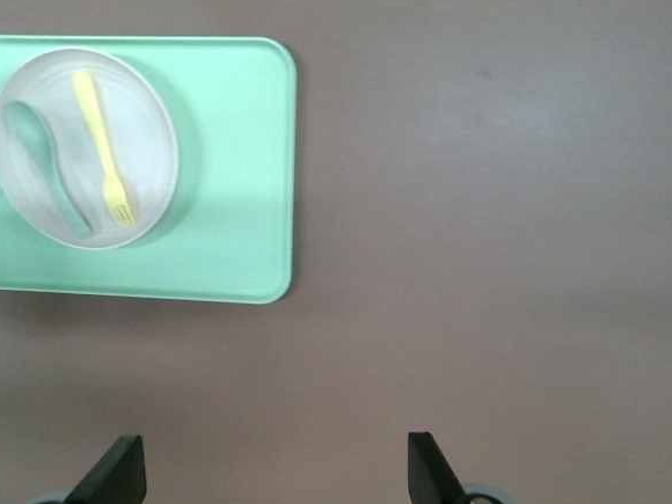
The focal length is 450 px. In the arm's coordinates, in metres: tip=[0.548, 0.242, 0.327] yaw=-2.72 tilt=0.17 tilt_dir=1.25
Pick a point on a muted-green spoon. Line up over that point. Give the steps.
Muted-green spoon: pixel (27, 122)
Going straight down, the gripper lands at: (328, 260)
Error right in the picture ~ -0.300 m
Error up in the picture ~ 0.145 m
Picture right, in the arm's axes = (cos(yaw), sin(yaw)) = (cos(-2.72), sin(-2.72)) = (-0.912, -0.409)
Picture up, in the arm's axes = (-sin(yaw), cos(yaw)) = (0.409, -0.912)
Move = error right * picture right + error up * picture up = -0.300 * (-0.912, -0.409) + 0.145 * (0.409, -0.912) = (0.333, -0.010) m
New position = tip + move = (0.548, 0.242) + (0.333, -0.010) = (0.881, 0.232) m
Distance to move = sqrt(0.333**2 + (-0.010)**2) = 0.333 m
Lined up to begin with (within 0.02 m)? 0.333 >= 0.02, so no
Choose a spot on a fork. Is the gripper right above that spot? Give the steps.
Fork: pixel (84, 84)
Going straight down, the gripper lands at: (328, 260)
Error right in the picture ~ -0.242 m
Error up in the picture ~ 0.181 m
Picture right, in the arm's axes = (cos(yaw), sin(yaw)) = (cos(-2.72), sin(-2.72)) = (-0.912, -0.409)
Picture up, in the arm's axes = (-sin(yaw), cos(yaw)) = (0.409, -0.912)
Move = error right * picture right + error up * picture up = -0.242 * (-0.912, -0.409) + 0.181 * (0.409, -0.912) = (0.295, -0.066) m
New position = tip + move = (0.548, 0.242) + (0.295, -0.066) = (0.843, 0.176) m
Distance to move = sqrt(0.295**2 + (-0.066)**2) = 0.302 m
Lined up (within 0.02 m)? 0.302 >= 0.02, so no
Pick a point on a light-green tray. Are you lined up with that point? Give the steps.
Light-green tray: pixel (219, 243)
Going straight down, the gripper lands at: (328, 260)
Error right in the picture ~ -0.116 m
Error up in the picture ~ 0.018 m
Picture right, in the arm's axes = (cos(yaw), sin(yaw)) = (cos(-2.72), sin(-2.72)) = (-0.912, -0.409)
Picture up, in the arm's axes = (-sin(yaw), cos(yaw)) = (0.409, -0.912)
Move = error right * picture right + error up * picture up = -0.116 * (-0.912, -0.409) + 0.018 * (0.409, -0.912) = (0.113, 0.031) m
New position = tip + move = (0.548, 0.242) + (0.113, 0.031) = (0.661, 0.273) m
Distance to move = sqrt(0.113**2 + 0.031**2) = 0.117 m
Lined up (within 0.02 m)? 0.117 >= 0.02, so no
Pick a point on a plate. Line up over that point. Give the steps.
Plate: pixel (139, 128)
Going straight down, the gripper lands at: (328, 260)
Error right in the picture ~ -0.192 m
Error up in the picture ~ 0.139 m
Picture right, in the arm's axes = (cos(yaw), sin(yaw)) = (cos(-2.72), sin(-2.72)) = (-0.912, -0.409)
Picture up, in the arm's axes = (-sin(yaw), cos(yaw)) = (0.409, -0.912)
Move = error right * picture right + error up * picture up = -0.192 * (-0.912, -0.409) + 0.139 * (0.409, -0.912) = (0.232, -0.048) m
New position = tip + move = (0.548, 0.242) + (0.232, -0.048) = (0.780, 0.194) m
Distance to move = sqrt(0.232**2 + (-0.048)**2) = 0.237 m
Lined up to begin with (within 0.02 m)? 0.237 >= 0.02, so no
